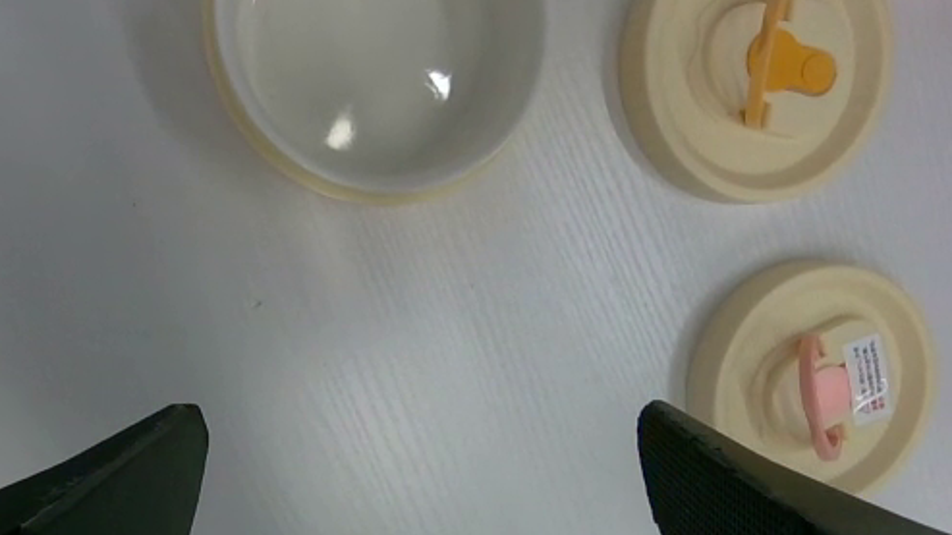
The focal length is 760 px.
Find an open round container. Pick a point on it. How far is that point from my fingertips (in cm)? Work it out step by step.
Where the fingertips would meet: at (414, 423), depth ≈ 14.9 cm
Open round container: at (371, 35), depth ≈ 28.1 cm
Ahead = object depth − fingertip depth = 28.1 − 14.9 = 13.2 cm
Right of the fingertips ≈ -1.5 cm
Down from the fingertips ≈ -12.8 cm
Straight-line distance = √(ahead² + right² + down²) = √(13.2² + (-1.5)² + (-12.8)²) = 18.4 cm
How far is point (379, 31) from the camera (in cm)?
28.2
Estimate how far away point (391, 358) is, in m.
0.309
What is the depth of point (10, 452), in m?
0.285
